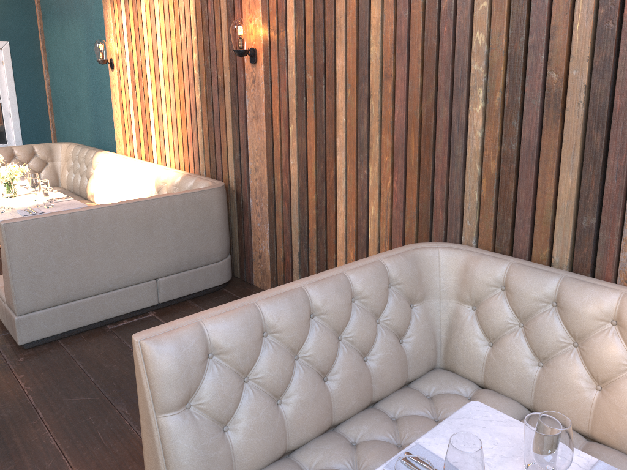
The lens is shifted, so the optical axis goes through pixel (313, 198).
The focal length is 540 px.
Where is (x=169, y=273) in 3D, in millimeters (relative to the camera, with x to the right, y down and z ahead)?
(-1081, 566, 4063)

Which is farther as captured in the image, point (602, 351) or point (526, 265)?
point (526, 265)

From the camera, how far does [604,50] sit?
219 centimetres

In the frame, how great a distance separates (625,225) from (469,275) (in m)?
0.69

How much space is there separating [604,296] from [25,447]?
2688 mm

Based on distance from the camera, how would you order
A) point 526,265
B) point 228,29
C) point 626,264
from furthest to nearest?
1. point 228,29
2. point 526,265
3. point 626,264

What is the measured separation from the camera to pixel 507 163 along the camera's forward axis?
8.48 feet

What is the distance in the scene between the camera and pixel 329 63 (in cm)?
340

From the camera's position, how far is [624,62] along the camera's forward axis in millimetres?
2136

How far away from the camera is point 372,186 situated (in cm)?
328

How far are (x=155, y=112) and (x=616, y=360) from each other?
4539mm

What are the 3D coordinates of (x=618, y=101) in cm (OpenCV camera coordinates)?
(122, -39, 218)

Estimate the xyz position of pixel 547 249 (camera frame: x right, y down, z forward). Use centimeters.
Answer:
(108, 24, 250)

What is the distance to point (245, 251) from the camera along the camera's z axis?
4506mm

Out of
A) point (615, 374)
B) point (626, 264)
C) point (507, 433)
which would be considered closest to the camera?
point (507, 433)

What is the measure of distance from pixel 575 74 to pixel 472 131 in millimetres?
555

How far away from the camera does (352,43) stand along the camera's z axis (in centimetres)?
322

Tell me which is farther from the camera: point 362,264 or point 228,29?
point 228,29

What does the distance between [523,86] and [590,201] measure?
59 centimetres

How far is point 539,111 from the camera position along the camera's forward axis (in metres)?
2.43

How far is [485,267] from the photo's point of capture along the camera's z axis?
2.54 meters

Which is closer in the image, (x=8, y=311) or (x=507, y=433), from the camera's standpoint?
(x=507, y=433)

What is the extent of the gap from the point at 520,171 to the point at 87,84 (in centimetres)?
593
